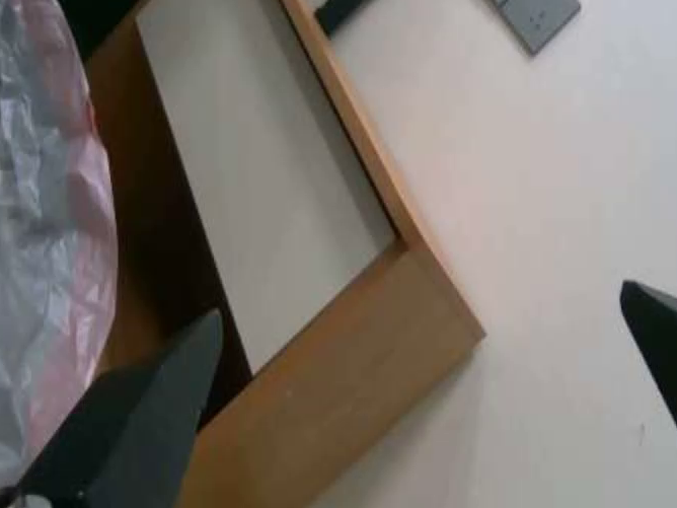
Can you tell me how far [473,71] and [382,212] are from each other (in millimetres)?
444

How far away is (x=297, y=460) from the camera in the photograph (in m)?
0.58

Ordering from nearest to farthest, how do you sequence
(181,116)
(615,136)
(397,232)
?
(397,232) → (181,116) → (615,136)

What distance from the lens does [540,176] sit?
2.196 ft

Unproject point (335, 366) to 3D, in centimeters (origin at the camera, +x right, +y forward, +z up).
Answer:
(-0.1, 46.5, -7.9)

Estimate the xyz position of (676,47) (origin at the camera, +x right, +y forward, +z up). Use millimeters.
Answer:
(456, 621, 210)

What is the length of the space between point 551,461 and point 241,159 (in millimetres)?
449

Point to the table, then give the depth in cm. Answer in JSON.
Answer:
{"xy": [334, 371], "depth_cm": 47.0}

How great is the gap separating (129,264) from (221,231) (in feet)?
1.15

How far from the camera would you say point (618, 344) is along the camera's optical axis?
1.880 feet

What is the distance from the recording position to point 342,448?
0.63 m

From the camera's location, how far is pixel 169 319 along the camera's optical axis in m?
0.76

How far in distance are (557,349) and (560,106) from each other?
263 millimetres

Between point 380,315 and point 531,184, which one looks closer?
point 380,315

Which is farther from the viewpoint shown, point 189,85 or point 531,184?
point 531,184

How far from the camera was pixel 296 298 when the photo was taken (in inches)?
16.11

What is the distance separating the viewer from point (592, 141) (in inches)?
25.45

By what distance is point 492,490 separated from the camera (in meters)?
0.60
